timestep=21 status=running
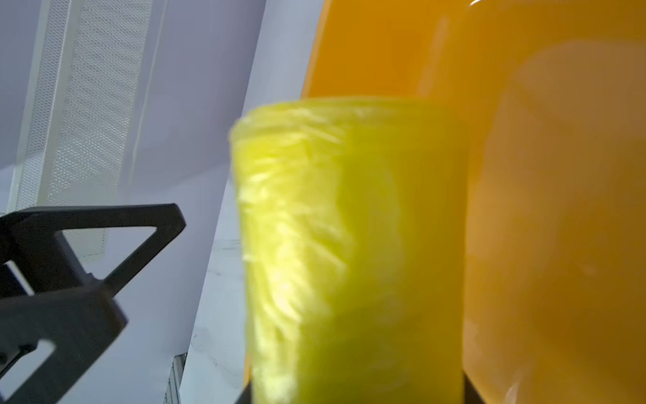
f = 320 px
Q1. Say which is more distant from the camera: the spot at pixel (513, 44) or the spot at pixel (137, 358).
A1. spot at pixel (137, 358)

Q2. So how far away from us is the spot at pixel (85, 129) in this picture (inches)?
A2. 13.4

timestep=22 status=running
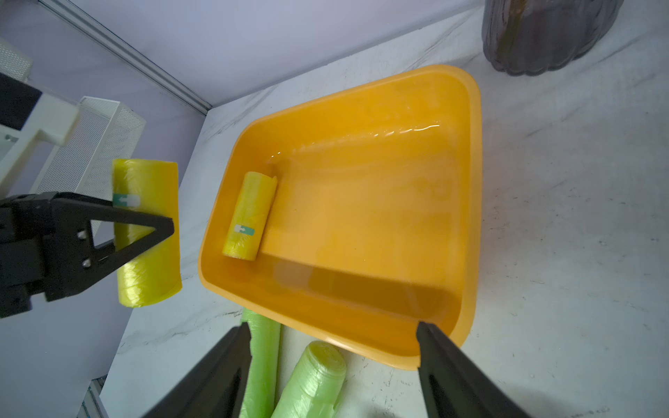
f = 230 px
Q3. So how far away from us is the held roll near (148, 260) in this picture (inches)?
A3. 8.9

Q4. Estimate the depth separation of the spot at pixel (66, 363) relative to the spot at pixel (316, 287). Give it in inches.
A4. 9.1

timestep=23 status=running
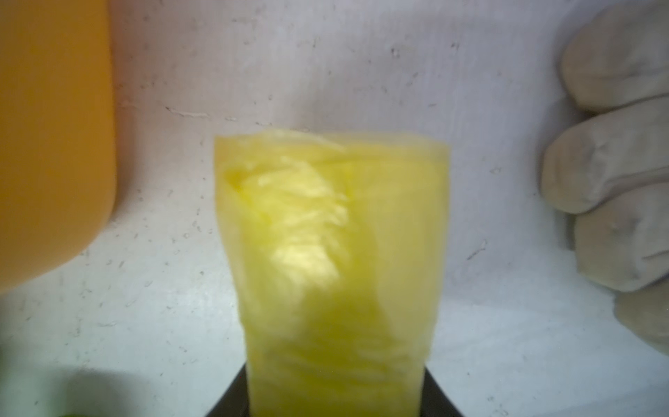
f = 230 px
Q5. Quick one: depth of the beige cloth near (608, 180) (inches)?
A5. 3.7

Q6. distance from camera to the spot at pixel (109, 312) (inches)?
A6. 4.8

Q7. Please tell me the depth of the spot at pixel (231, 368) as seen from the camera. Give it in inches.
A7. 5.0

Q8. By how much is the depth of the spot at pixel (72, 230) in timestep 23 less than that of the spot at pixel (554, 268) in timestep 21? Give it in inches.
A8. 1.3

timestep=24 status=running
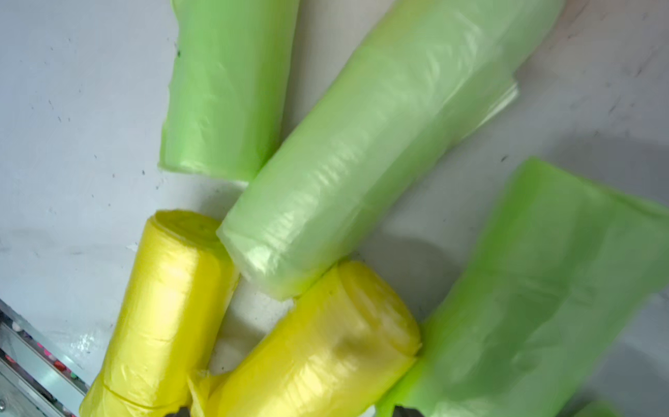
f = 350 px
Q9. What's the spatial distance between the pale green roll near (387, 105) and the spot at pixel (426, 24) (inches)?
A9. 1.1

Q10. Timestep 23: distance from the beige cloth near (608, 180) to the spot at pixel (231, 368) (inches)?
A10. 7.6

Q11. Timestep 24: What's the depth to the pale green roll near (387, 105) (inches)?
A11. 5.0

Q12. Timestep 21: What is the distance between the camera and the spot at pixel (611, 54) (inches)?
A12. 3.9

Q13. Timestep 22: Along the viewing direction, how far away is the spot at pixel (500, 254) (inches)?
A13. 8.3

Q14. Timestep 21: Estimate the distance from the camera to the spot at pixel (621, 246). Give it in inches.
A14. 3.9

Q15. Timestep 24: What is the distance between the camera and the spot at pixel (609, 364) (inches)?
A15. 6.3

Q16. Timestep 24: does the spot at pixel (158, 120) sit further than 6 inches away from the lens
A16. yes

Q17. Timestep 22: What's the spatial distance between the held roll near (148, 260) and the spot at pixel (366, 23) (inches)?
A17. 17.5

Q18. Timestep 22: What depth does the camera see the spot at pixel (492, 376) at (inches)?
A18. 7.4

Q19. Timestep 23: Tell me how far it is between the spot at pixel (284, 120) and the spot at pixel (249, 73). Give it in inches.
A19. 0.9

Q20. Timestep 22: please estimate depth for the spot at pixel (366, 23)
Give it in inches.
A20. 15.6

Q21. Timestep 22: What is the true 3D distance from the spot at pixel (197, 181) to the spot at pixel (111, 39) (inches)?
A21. 13.7

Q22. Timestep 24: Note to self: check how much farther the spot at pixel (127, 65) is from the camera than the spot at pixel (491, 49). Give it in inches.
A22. 3.2

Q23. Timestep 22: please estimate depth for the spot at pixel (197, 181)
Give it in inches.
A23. 23.4

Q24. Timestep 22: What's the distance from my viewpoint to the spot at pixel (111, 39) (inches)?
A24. 21.2

